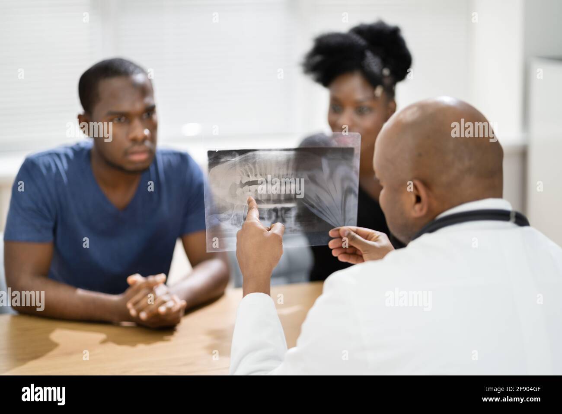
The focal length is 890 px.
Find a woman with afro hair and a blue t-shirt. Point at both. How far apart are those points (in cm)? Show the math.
Woman with afro hair: pixel (359, 108), depth ≈ 213.0 cm
Blue t-shirt: pixel (98, 220), depth ≈ 204.3 cm
Offset across the image ≈ 66.1 cm
Depth offset = 213.0 − 204.3 = 8.7 cm
Total distance = √(offset across the image² + depth offset²) = √(66.1² + 8.7²) = 66.7 cm
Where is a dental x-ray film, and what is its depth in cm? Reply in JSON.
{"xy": [284, 190], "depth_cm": 165.6}
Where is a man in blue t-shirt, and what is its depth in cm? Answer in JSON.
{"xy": [112, 214], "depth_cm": 204.5}
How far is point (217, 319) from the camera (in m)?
1.867
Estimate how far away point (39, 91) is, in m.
2.980
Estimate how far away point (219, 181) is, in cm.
162.5
